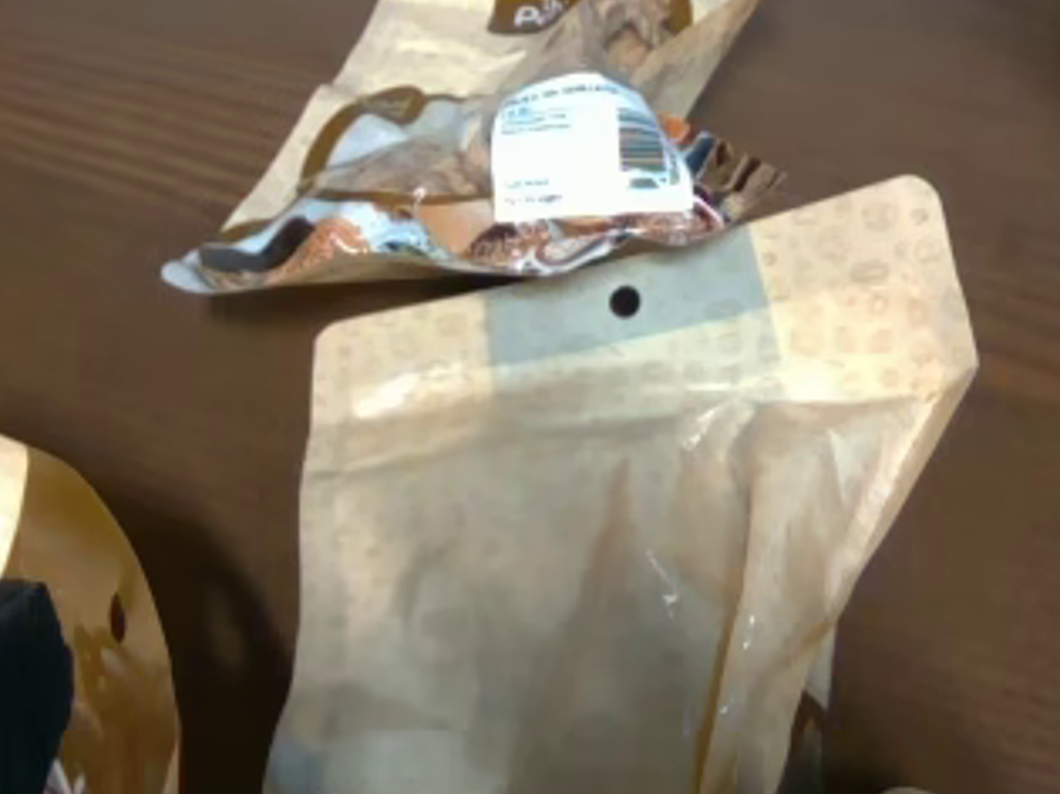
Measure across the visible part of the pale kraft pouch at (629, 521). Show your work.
True size ≈ 12.3 cm
Edge pixels: (301, 521), (890, 521)
Size in pixels = 890 - 301 = 589 px
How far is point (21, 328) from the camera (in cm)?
28.0
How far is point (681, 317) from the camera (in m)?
0.26
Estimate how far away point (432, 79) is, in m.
0.37
